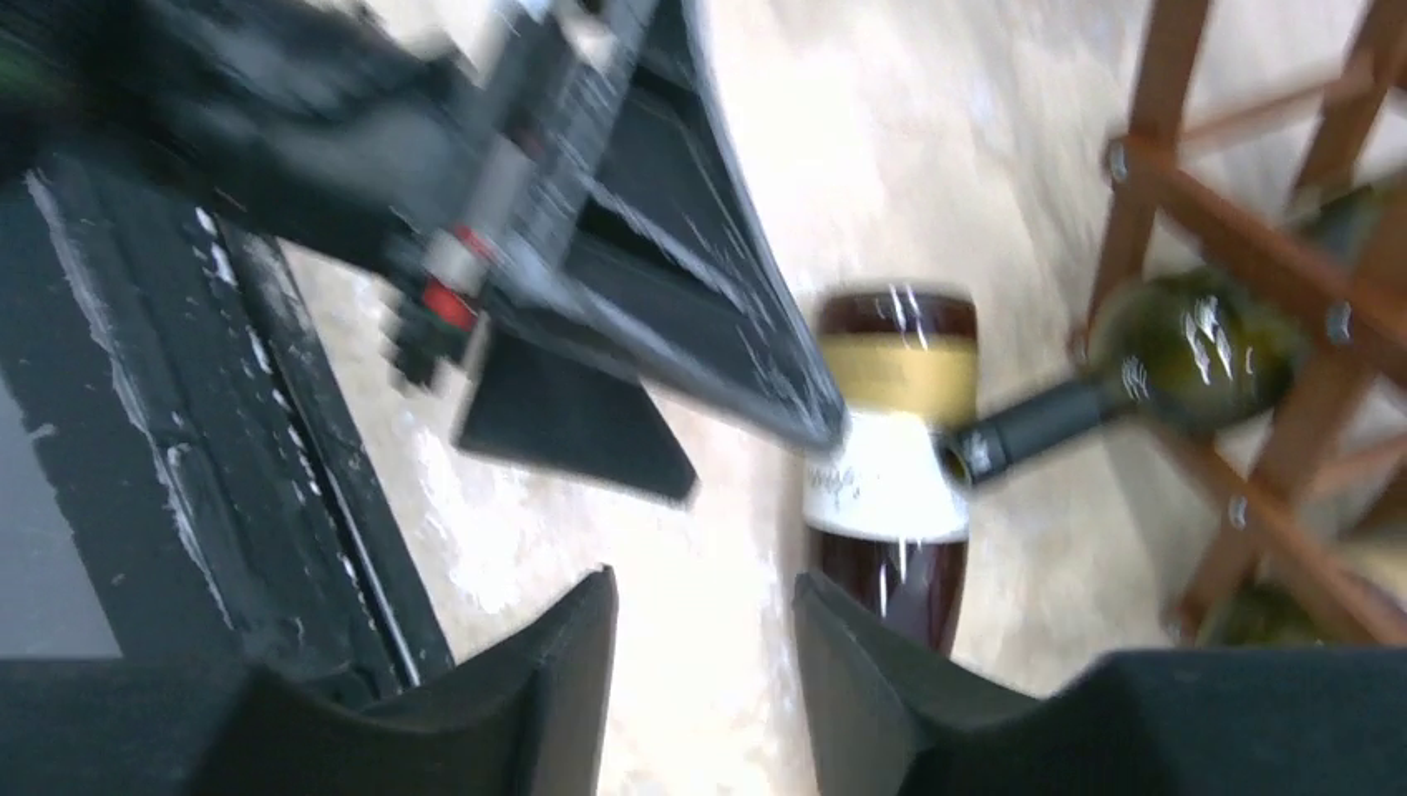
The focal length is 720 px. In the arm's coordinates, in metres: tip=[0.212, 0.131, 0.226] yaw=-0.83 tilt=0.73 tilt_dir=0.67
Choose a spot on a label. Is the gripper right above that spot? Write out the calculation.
Label: pixel (881, 496)
Spot straight below the gripper: (677, 478)
Error right in the image ≈ 0.081 m
Error up in the image ≈ -0.001 m
Image right, in the arm's axes = (cos(yaw), sin(yaw)) = (cos(-0.83), sin(-0.83)) = (0.675, -0.738)
Image up, in the arm's axes = (-sin(yaw), cos(yaw)) = (0.738, 0.675)
Move = error right · image right + error up · image up = 0.081 · (0.675, -0.738) + (-0.001) · (0.738, 0.675) = (0.054, -0.060) m
New position = tip + move = (0.212, 0.131) + (0.054, -0.060) = (0.266, 0.071) m
Length of the move = √(0.054² + (-0.060)²) = 0.081 m
Lined up (within 0.02 m)? 0.081 ≥ 0.02, so no
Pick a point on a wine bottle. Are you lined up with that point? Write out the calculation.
Wine bottle: pixel (1193, 355)
Spot straight below the gripper: (677, 478)
Error right in the image ≈ 0.197 m
Error up in the image ≈ 0.056 m
Image right, in the arm's axes = (cos(yaw), sin(yaw)) = (cos(-0.83), sin(-0.83)) = (0.675, -0.738)
Image up, in the arm's axes = (-sin(yaw), cos(yaw)) = (0.738, 0.675)
Move = error right · image right + error up · image up = 0.197 · (0.675, -0.738) + 0.056 · (0.738, 0.675) = (0.174, -0.108) m
New position = tip + move = (0.212, 0.131) + (0.174, -0.108) = (0.386, 0.023) m
Length of the move = √(0.174² + (-0.108)²) = 0.205 m
Lined up (within 0.02 m)? 0.205 ≥ 0.02, so no
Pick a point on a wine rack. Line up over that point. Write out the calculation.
Wine rack: pixel (1346, 305)
Spot straight below the gripper: (677, 478)
Error right in the image ≈ 0.201 m
Error up in the image ≈ 0.067 m
Image right, in the arm's axes = (cos(yaw), sin(yaw)) = (cos(-0.83), sin(-0.83)) = (0.675, -0.738)
Image up, in the arm's axes = (-sin(yaw), cos(yaw)) = (0.738, 0.675)
Move = error right · image right + error up · image up = 0.201 · (0.675, -0.738) + 0.067 · (0.738, 0.675) = (0.185, -0.103) m
New position = tip + move = (0.212, 0.131) + (0.185, -0.103) = (0.397, 0.028) m
Length of the move = √(0.185² + (-0.103)²) = 0.212 m
Already lined up (within 0.02 m)? 0.212 ≥ 0.02, so no
